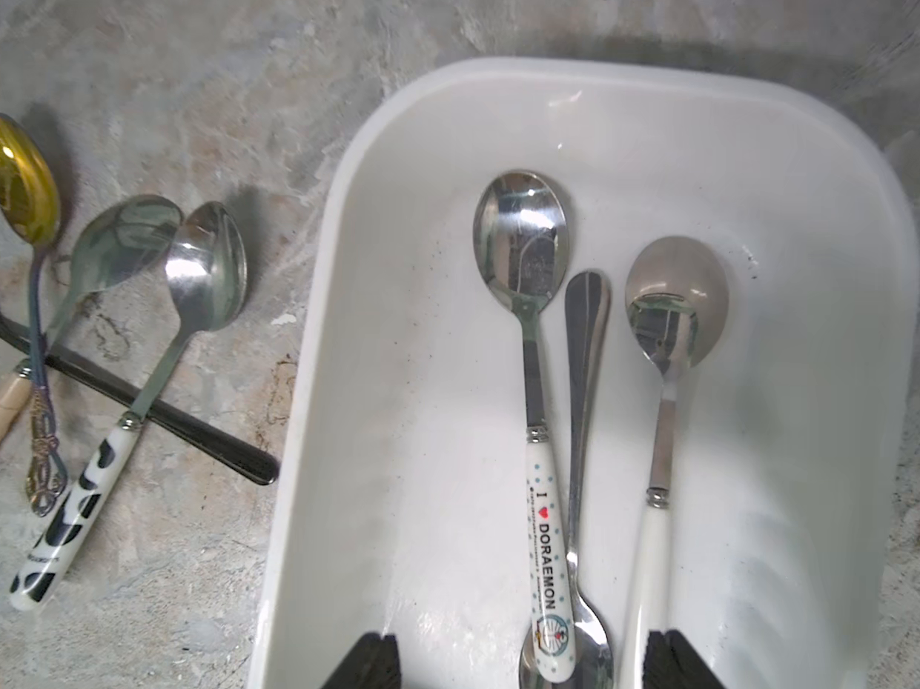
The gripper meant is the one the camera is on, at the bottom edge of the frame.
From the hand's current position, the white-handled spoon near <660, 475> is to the right.
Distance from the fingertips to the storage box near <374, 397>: 4.7 inches.
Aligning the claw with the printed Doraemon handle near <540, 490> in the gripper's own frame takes 0.5 inches to the right and 1.4 inches down.
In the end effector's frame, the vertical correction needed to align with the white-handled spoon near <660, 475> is 1.1 inches down.
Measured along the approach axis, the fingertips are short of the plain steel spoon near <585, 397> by 4.3 inches.
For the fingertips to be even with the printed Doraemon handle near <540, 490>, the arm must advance 3.7 inches.
